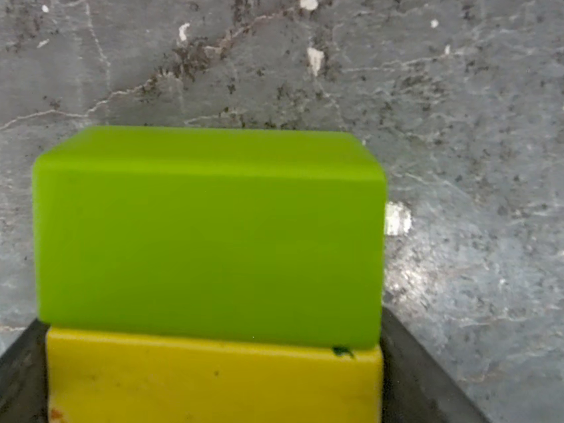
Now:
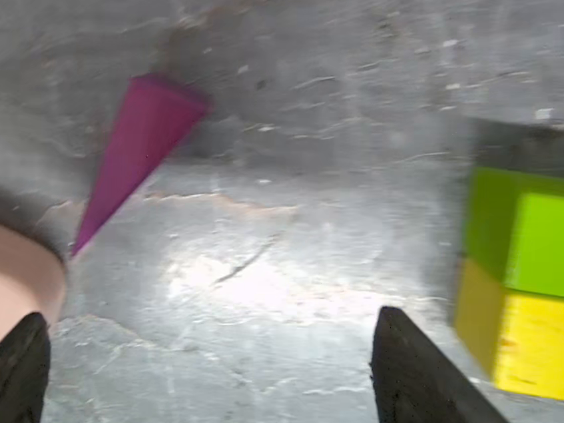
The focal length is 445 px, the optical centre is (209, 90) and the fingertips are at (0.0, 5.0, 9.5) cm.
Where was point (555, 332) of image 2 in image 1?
[125, 391]
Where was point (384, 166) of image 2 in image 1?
out of view
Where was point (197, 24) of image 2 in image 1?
out of view
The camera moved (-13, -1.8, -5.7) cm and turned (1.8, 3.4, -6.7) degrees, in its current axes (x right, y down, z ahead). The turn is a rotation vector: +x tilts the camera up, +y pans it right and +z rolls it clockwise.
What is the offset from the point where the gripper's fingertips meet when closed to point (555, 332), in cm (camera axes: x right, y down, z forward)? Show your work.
In image 1: (125, 391)
Lens distortion: small
With the camera's turn undone = (125, 391) rotated by (-1.8, -3.4, 6.7) degrees = (58, 403)
Shift in x = 58 - 555 = -497 px
Pixels from centre = 58 - 209 = -151 px
Depth = (focal length · move right - pixels from centre · move ahead) / shift = (445 · (-13) - (-151) · (-5.7)) / (-497) = (-5785 - 860.7) / (-497) = -6645.7 / (-497) = 13.4 cm
Right of the camera ≈ 10.4 cm
Down from the camera ≈ 6.8 cm
Offset = (right, down, depth) - fingertips = (10.4, 6.8, 13.4) - (0.0, 5.0, 9.5) = (10.4, 1.8, 3.9) cm
Is that point where the fingertips would close? no
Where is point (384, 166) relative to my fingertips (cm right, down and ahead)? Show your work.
In image 1: out of view, so can't triangulate
Depth ≈ 16.2 cm
Right of the camera ≈ 6.4 cm
Down from the camera ≈ 2.6 cm
Offset = (right, down, depth) - fingertips = (6.4, 2.6, 16.2) - (0.0, 5.0, 9.5) = (6.4, -2.4, 6.7) cm
Is that point where the fingertips would close? no
